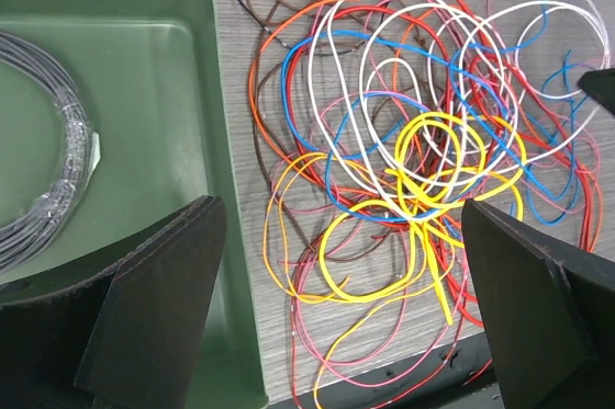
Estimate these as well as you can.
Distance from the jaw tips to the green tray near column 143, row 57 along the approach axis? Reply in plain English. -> Still 10.8 centimetres.
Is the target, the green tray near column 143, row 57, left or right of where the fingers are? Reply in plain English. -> The answer is left.
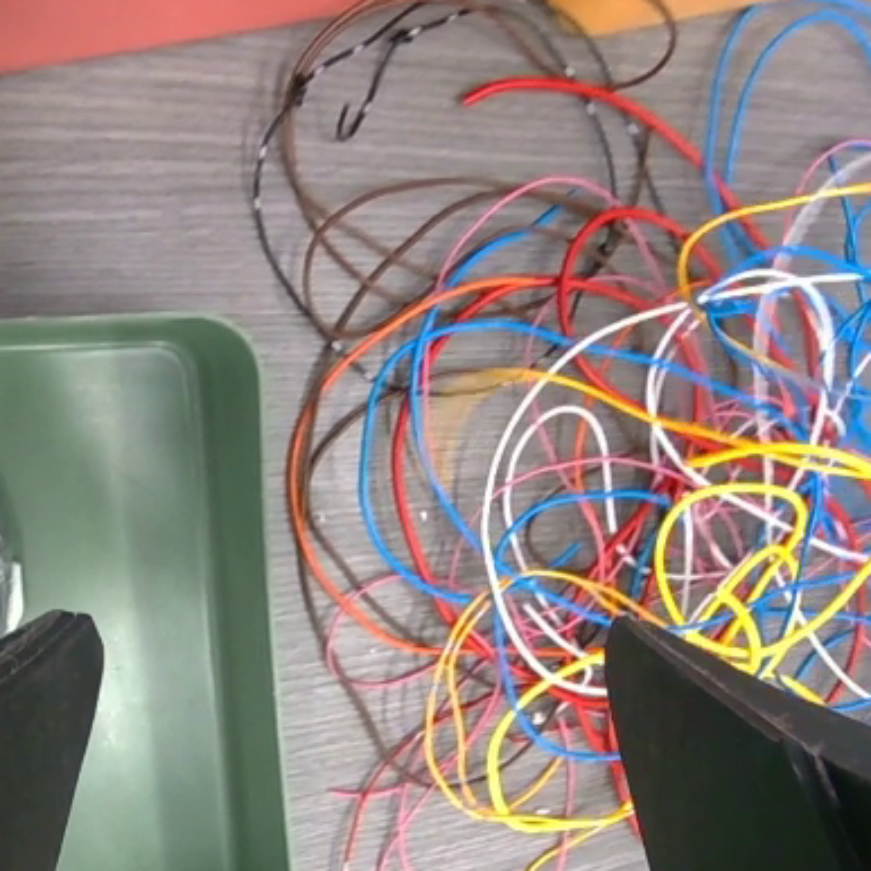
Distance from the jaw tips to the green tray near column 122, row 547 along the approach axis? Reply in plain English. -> Still 7.6 centimetres.
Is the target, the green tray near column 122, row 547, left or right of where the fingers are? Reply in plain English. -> The answer is left.
